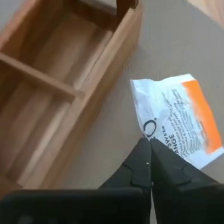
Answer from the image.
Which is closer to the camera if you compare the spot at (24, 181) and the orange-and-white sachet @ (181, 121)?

The orange-and-white sachet @ (181, 121), it seems.

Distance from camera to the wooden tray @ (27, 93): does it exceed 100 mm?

yes

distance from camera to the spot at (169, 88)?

The camera is 131 mm from the spot at (169, 88).

